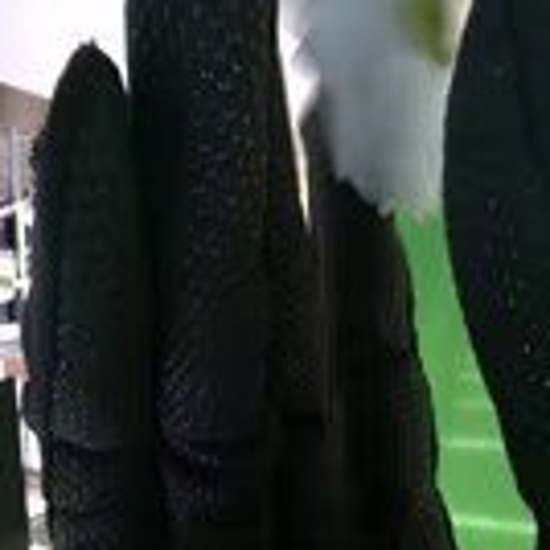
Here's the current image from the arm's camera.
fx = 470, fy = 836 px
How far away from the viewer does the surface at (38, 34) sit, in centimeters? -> 13.8 cm
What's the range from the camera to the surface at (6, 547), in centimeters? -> 74.9 cm
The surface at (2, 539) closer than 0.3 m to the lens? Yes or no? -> no
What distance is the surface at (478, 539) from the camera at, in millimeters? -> 1198 mm
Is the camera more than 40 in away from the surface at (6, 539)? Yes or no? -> no
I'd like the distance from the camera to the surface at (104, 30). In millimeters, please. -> 141 mm
